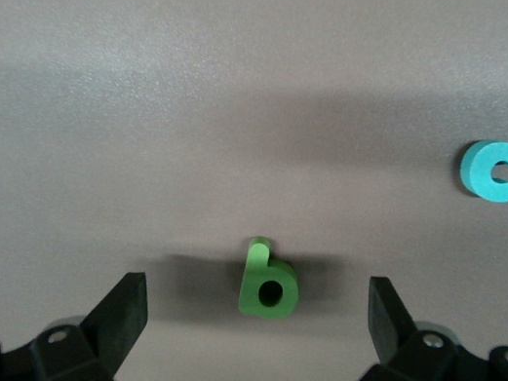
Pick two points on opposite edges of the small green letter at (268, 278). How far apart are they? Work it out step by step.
True size: about 2.3 cm
Endpoints: (243, 273), (297, 284)
Apparent size = sqrt((297 - 243)^2 + (284 - 273)^2) = 55 px
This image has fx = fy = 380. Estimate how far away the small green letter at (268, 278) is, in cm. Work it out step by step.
Distance from the camera = focal length * true size / apparent size = 380 * 2.3 / 55 = 15.9 cm
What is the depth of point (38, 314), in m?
0.17
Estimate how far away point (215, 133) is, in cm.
15.9
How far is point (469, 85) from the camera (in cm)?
15.5
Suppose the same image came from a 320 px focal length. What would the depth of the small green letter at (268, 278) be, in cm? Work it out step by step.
Distance from the camera = focal length * true size / apparent size = 320 * 2.3 / 55 = 13.4 cm
